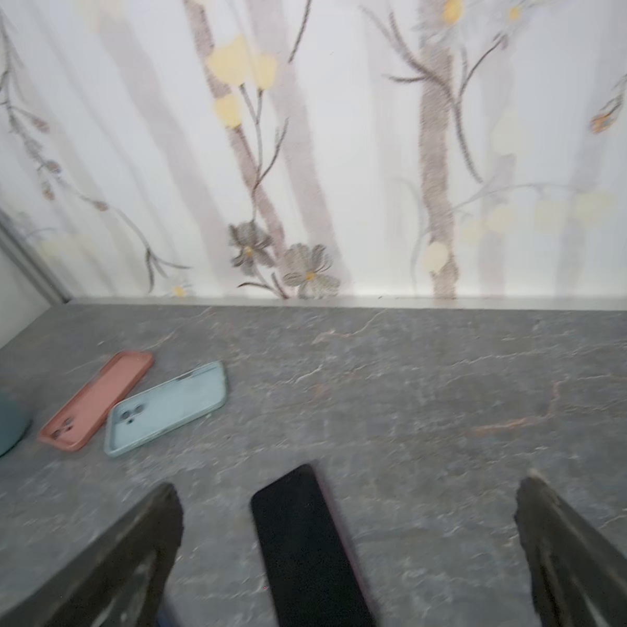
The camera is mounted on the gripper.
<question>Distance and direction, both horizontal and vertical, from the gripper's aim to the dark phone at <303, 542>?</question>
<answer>left by 36 mm / down by 231 mm</answer>
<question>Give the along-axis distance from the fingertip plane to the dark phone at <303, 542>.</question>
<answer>128 mm</answer>
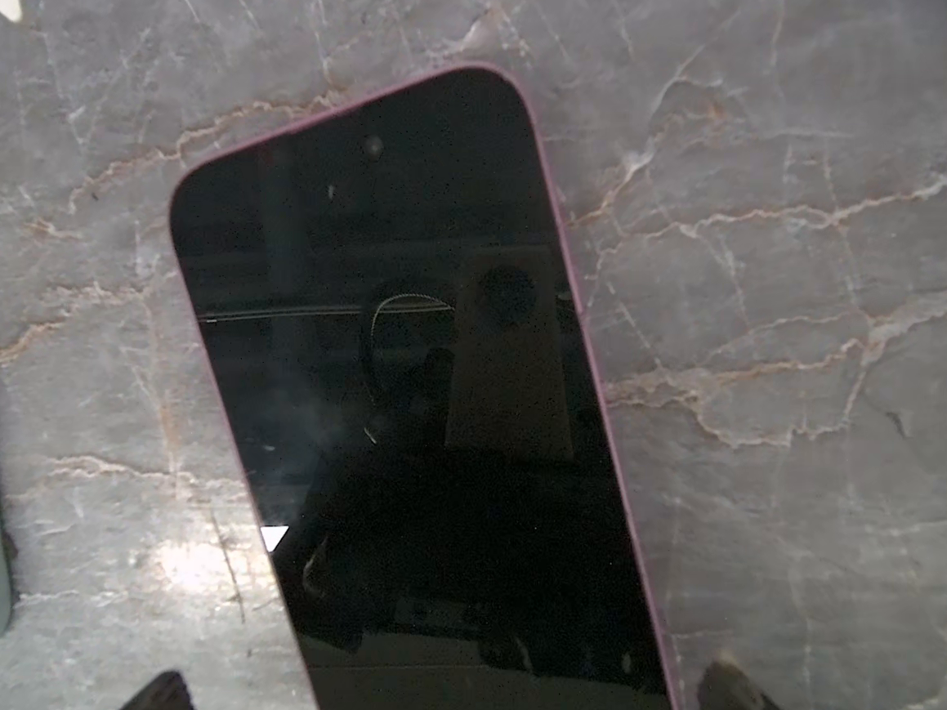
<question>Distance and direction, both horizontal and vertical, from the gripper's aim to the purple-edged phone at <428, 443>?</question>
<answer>left by 1 mm / up by 31 mm</answer>
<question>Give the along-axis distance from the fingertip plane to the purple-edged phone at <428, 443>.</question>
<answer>28 mm</answer>
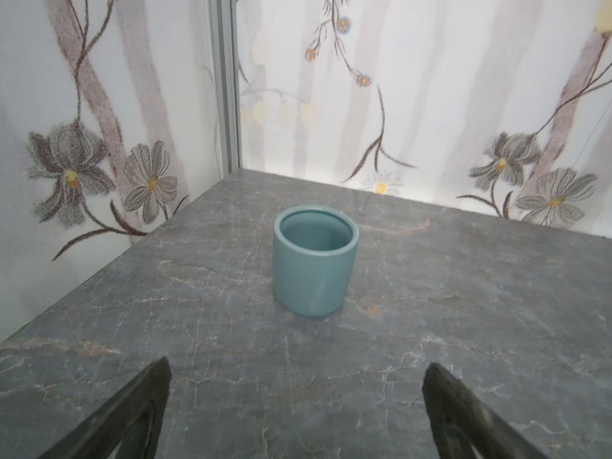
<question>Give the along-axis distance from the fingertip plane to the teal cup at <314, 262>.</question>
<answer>104 mm</answer>
